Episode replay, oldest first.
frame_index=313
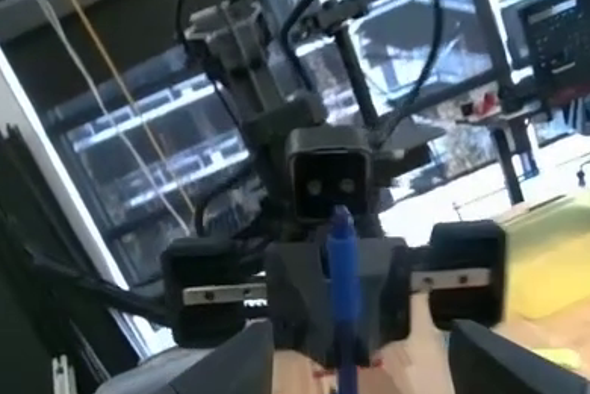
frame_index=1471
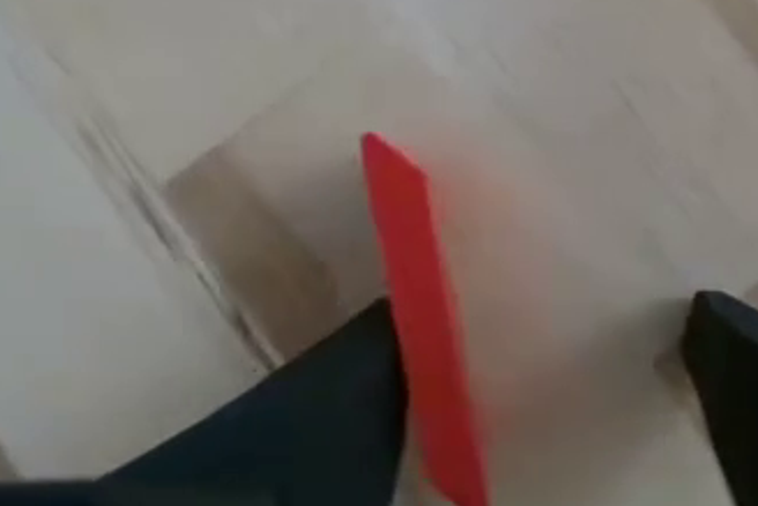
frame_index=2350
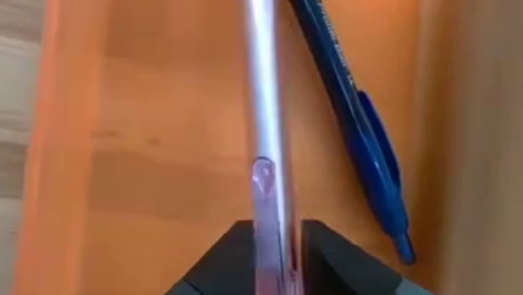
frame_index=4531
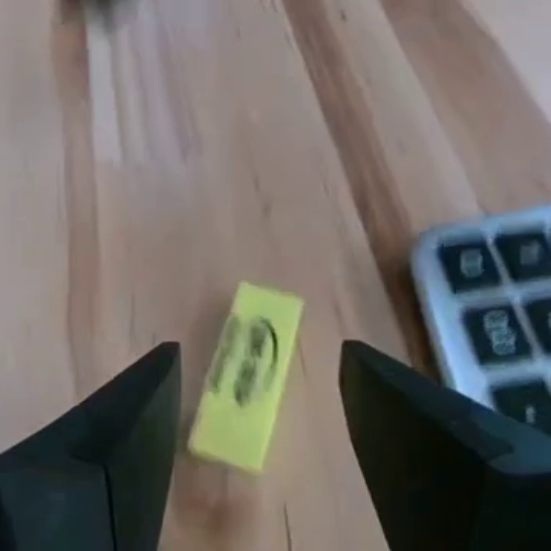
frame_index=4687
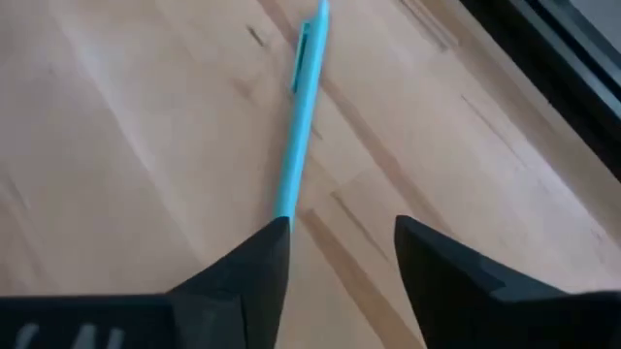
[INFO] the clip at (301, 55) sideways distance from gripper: 0.018 m left.
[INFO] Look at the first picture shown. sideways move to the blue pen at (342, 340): 0.002 m left.
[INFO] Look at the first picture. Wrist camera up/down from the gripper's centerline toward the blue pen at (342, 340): Down.
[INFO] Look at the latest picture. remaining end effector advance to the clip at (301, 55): 0.058 m.
